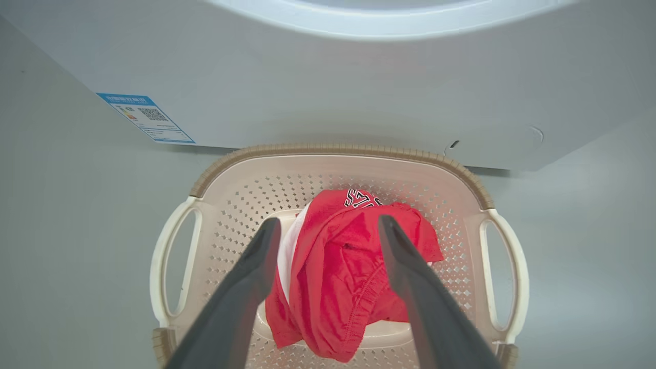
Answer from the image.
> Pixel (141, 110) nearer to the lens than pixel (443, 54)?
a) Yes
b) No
b
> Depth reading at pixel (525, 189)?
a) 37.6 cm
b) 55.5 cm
a
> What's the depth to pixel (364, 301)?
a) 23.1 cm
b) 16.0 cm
a
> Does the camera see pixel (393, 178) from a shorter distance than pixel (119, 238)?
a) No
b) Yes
b
